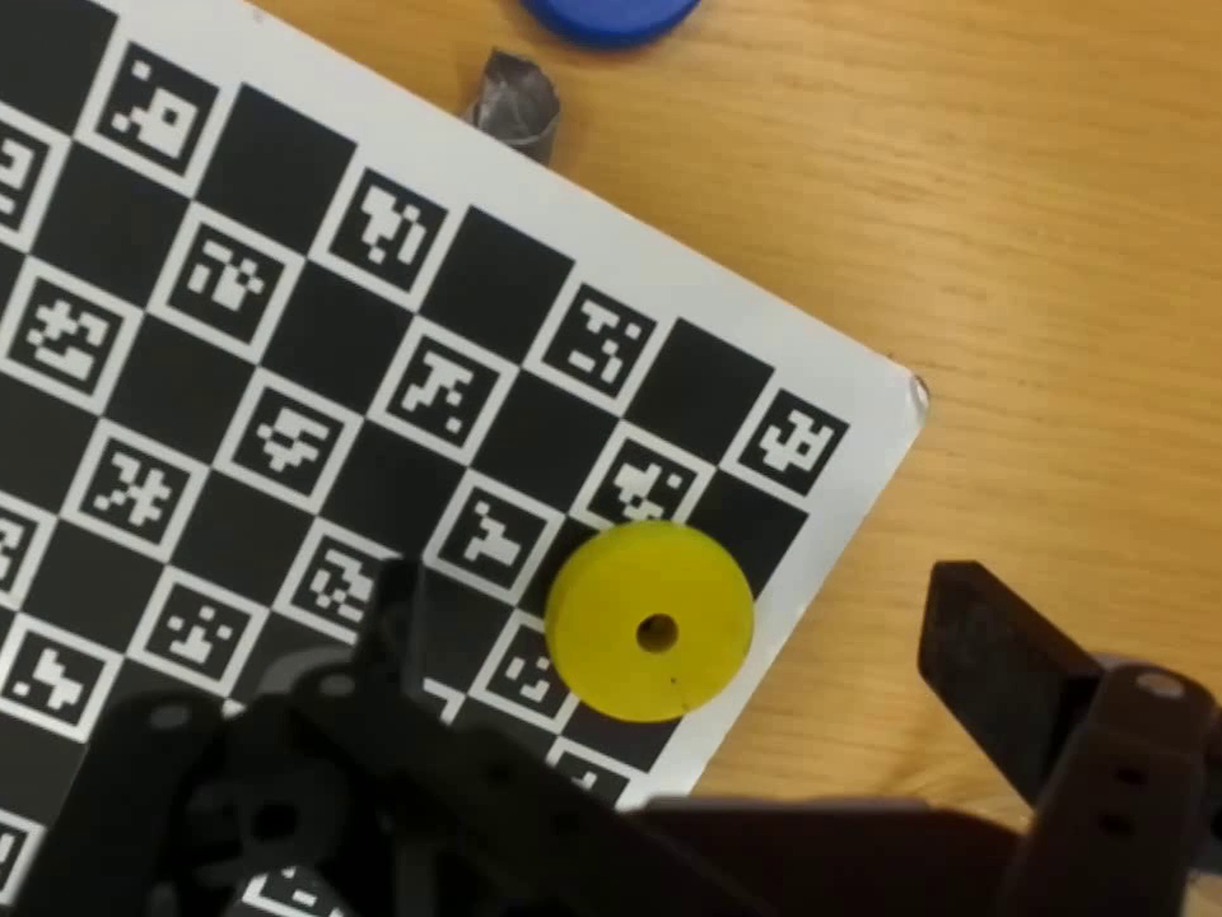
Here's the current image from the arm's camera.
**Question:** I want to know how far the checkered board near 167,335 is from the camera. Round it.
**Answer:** The depth is 16 cm.

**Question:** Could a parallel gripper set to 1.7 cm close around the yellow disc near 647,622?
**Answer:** No.

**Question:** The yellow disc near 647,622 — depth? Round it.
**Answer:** Looks like 17 cm.

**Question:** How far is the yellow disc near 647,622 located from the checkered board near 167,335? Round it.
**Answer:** Roughly 10 cm.

